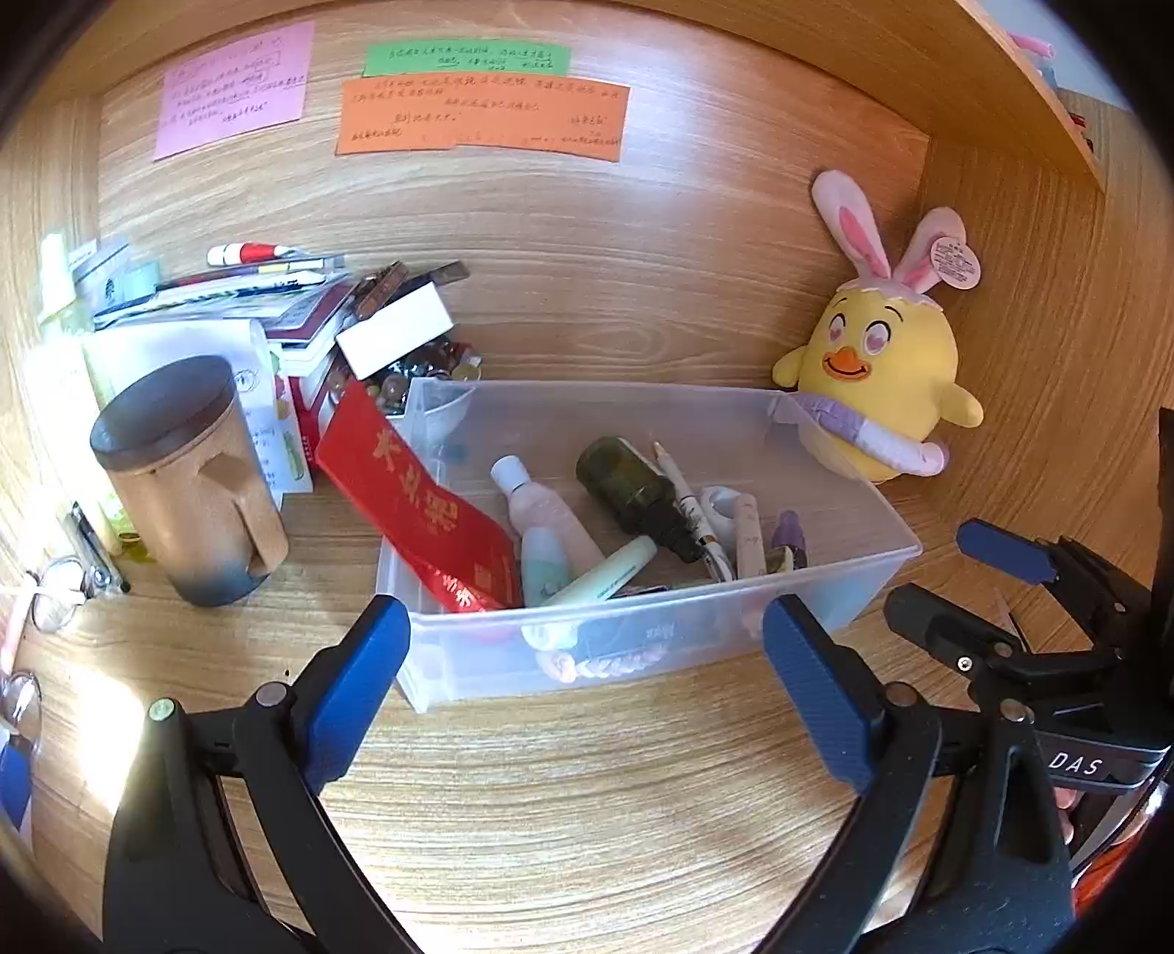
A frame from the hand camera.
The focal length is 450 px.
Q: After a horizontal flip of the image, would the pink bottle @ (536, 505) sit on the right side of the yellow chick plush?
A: Yes.
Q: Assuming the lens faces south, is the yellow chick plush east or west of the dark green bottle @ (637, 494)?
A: West.
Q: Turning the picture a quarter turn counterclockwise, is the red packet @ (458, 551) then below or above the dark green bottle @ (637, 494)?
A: Below.
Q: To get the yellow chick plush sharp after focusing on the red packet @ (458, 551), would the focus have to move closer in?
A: No.
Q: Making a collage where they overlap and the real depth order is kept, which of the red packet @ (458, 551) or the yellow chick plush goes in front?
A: The red packet.
